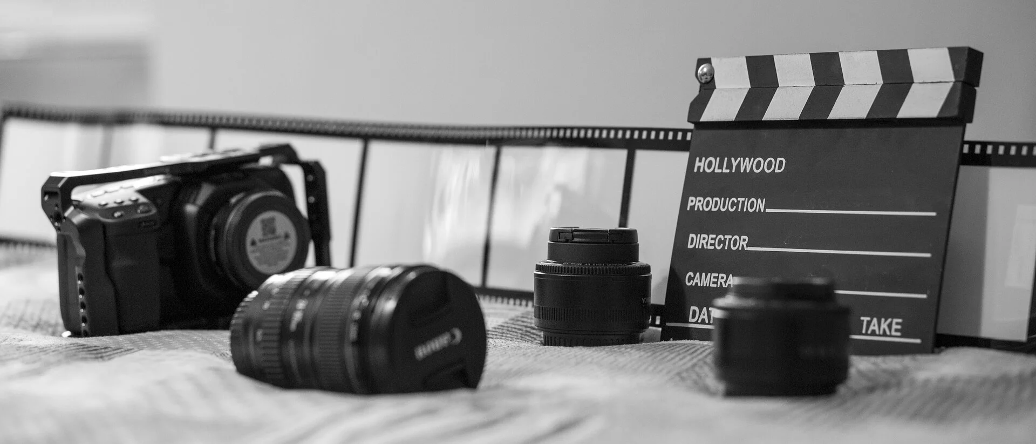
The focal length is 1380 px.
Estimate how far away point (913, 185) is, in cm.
88.2
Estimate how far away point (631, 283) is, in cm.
92.3
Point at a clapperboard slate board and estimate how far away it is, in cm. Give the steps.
Pixel: (824, 185)
Edge pixels: (665, 303), (979, 73)
Size in the image = sqrt((979 - 665)^2 + (303 - 73)^2) = 389 px
True size ≈ 25.7 cm
Depth = focal length * true size / size in the image = 1380 * 25.7 / 389 = 91.2 cm
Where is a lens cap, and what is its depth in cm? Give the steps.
Pixel: (427, 333)
Edge pixels: (418, 390), (434, 268)
Size in the image = sqrt((434 - 418)^2 + (390 - 268)^2) = 123 px
True size ≈ 6.6 cm
Depth = focal length * true size / size in the image = 1380 * 6.6 / 123 = 74.0 cm
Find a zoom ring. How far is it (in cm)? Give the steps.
Pixel: (336, 333)
Edge pixels: (326, 389), (351, 271)
Size in the image = sqrt((351 - 326)^2 + (389 - 271)^2) = 121 px
True size ≈ 6.5 cm
Depth = focal length * true size / size in the image = 1380 * 6.5 / 121 = 74.1 cm
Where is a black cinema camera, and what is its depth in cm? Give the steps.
Pixel: (179, 237)
Edge pixels: (59, 267), (326, 200)
Size in the image = sqrt((326 - 59)^2 + (267 - 200)^2) = 275 px
True size ≈ 19.6 cm
Depth = focal length * true size / size in the image = 1380 * 19.6 / 275 = 98.4 cm
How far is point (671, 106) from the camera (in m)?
1.108
